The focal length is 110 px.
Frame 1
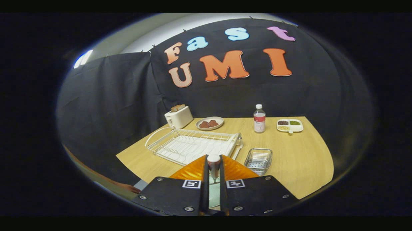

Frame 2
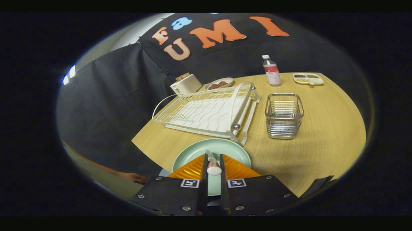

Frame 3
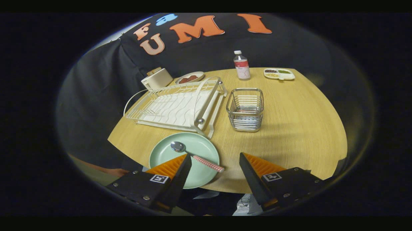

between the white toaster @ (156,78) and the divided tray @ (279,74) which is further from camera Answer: The white toaster
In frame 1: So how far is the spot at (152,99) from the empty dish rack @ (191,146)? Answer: Approx. 871 mm
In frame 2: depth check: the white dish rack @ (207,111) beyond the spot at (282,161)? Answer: Yes
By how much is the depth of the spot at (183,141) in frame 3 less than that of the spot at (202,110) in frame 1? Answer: 627 mm
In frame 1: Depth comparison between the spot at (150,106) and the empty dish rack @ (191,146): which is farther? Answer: The spot at (150,106)
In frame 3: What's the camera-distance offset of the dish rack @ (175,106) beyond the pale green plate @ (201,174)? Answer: Approx. 252 mm
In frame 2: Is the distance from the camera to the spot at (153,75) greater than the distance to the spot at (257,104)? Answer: Yes
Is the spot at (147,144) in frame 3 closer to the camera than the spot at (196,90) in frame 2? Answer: Yes
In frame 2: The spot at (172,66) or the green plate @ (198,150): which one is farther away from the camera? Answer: The spot at (172,66)
